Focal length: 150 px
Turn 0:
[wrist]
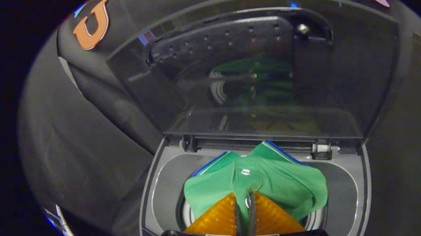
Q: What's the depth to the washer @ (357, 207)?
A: 0.089 m
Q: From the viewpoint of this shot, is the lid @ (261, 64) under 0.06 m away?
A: No
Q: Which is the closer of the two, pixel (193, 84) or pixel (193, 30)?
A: Pixel (193, 30)
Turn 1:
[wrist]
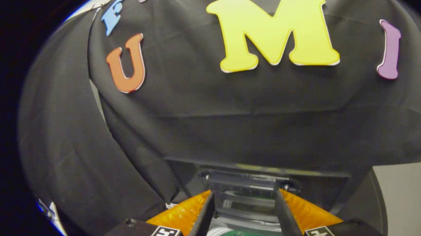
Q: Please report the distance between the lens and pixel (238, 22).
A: 0.374 m
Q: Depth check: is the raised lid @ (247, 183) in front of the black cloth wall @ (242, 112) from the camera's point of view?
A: Yes
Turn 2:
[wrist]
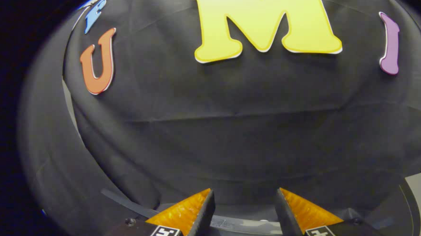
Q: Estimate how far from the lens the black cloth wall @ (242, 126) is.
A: 0.385 m
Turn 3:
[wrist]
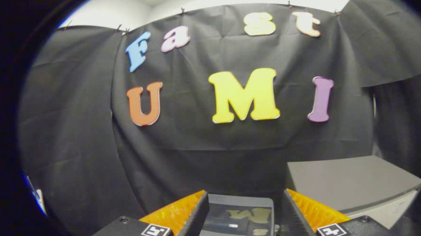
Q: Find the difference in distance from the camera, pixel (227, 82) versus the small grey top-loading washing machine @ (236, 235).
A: 0.408 m
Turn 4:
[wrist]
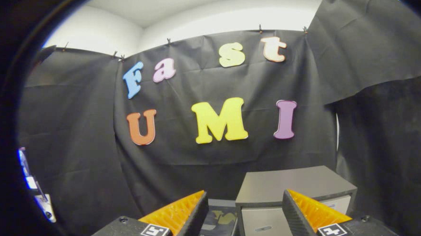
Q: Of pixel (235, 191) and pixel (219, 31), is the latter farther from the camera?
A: Yes
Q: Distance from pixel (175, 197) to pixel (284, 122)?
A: 0.989 m
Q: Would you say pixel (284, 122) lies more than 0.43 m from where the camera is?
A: Yes
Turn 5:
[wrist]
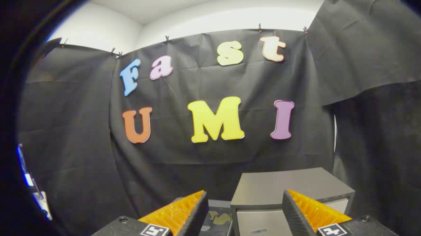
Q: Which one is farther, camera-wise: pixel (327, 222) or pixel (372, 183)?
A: Pixel (372, 183)
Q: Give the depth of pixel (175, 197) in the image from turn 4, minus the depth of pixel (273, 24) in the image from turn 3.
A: 0.303 m
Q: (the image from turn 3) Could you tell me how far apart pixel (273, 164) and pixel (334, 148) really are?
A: 0.354 m
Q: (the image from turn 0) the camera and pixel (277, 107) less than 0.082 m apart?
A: No
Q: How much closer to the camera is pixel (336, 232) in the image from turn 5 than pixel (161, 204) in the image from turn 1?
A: 1.007 m
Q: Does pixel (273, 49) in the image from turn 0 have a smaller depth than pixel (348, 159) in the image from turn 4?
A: Yes
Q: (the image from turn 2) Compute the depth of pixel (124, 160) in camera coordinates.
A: 0.606 m
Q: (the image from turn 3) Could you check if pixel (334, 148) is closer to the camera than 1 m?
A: Yes
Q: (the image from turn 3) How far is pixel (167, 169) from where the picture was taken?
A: 0.857 m
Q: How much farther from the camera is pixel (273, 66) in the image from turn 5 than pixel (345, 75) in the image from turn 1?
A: 0.575 m
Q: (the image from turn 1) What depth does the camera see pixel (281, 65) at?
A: 0.396 m
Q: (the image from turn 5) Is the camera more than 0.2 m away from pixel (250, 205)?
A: Yes
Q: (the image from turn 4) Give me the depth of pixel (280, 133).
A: 0.858 m
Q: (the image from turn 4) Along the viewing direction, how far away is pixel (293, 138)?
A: 0.840 m
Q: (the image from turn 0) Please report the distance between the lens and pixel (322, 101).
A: 0.143 m
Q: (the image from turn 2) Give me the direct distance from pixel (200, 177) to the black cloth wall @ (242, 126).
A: 0.266 m
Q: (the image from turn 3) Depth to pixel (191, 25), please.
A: 0.824 m
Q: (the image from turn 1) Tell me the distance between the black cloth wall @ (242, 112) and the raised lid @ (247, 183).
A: 0.329 m
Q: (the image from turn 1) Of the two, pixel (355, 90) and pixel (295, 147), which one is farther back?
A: Pixel (295, 147)
